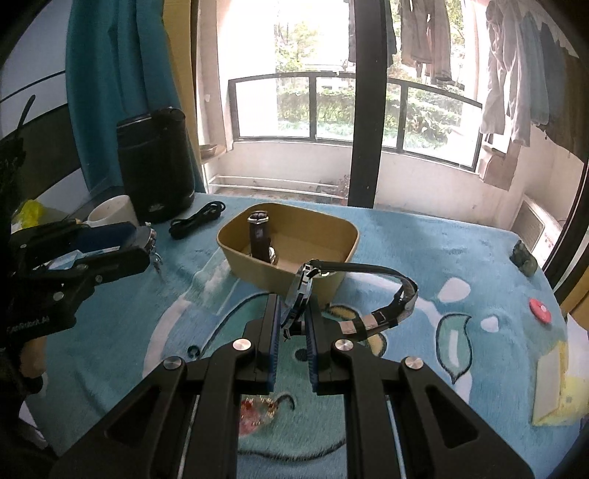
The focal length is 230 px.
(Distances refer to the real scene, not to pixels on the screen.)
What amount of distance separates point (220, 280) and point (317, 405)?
7.57 inches

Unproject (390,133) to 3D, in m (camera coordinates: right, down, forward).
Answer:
(0.788, -0.887, 1.546)

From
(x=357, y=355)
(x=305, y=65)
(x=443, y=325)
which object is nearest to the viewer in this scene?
(x=357, y=355)

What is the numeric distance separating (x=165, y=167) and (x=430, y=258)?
0.46 m

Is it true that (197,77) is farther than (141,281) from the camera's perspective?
Yes

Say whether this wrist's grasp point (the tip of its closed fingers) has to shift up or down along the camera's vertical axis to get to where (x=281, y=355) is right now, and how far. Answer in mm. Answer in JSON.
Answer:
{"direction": "down", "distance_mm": 70}

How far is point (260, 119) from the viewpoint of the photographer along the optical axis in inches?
70.54

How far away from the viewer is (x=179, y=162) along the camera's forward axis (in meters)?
0.33

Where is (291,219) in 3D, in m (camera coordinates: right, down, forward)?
(-0.001, -0.035, 0.322)

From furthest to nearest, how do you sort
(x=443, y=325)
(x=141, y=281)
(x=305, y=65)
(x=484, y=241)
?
(x=305, y=65) > (x=484, y=241) > (x=141, y=281) > (x=443, y=325)

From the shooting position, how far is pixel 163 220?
15.69 inches

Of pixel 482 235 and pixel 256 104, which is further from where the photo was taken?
pixel 256 104

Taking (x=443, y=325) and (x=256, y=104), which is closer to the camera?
(x=443, y=325)

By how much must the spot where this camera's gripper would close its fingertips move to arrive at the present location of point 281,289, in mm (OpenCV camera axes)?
(-13, 13, 117)

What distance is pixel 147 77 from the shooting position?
0.30 metres

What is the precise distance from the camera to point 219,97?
5.199 ft

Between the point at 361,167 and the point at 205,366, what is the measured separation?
49.4 cm

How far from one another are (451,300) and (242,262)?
0.26m

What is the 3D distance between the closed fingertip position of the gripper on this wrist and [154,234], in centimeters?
10.8

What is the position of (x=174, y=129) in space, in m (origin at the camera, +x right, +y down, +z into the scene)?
(-0.189, -0.184, 0.293)

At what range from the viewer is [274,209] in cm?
32.8

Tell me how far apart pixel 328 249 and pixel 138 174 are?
360 millimetres

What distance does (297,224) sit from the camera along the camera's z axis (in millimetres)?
320

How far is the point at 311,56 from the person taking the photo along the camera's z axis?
4.383 ft

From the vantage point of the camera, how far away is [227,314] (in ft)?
0.78

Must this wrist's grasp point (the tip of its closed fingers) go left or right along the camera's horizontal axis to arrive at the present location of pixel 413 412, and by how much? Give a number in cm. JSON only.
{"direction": "right", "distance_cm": 3.5}

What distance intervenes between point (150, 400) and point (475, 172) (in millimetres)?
2175
